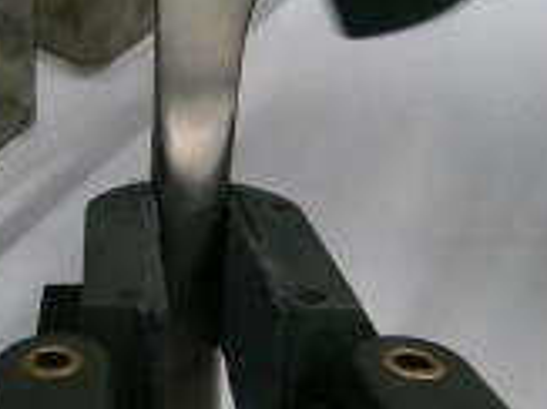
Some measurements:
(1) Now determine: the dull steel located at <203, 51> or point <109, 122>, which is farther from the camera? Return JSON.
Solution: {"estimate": "point <109, 122>"}
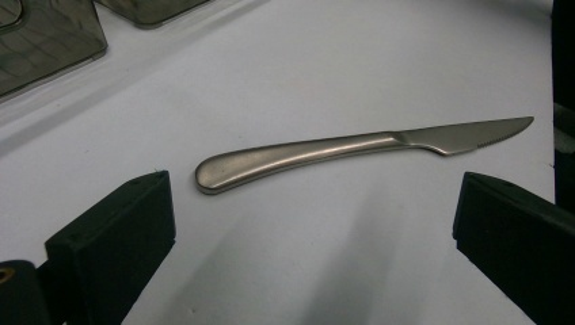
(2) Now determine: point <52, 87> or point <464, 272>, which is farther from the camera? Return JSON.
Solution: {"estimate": "point <52, 87>"}
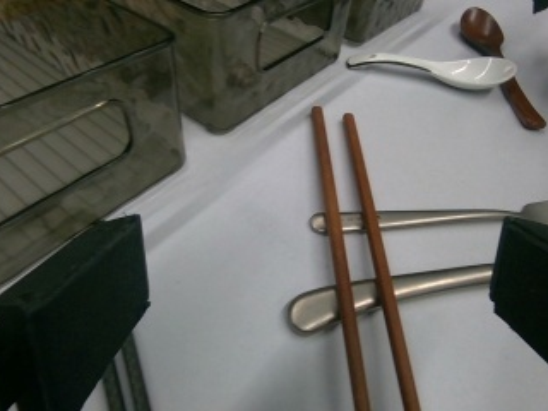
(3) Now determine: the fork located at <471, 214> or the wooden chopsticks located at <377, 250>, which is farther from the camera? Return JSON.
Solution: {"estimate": "fork"}
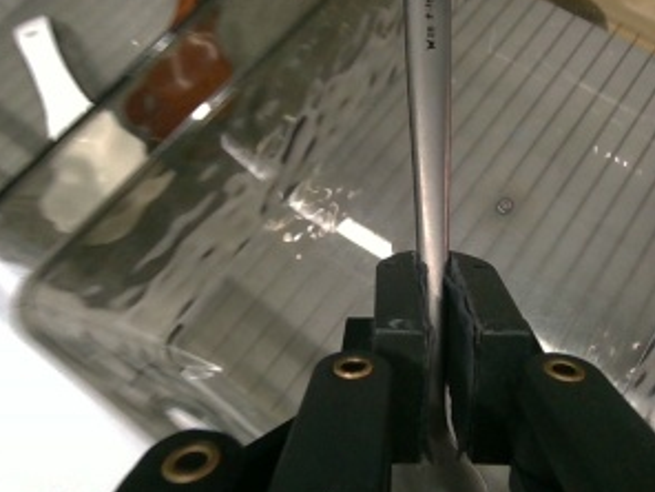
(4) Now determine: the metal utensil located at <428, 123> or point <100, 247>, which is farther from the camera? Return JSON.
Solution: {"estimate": "point <100, 247>"}
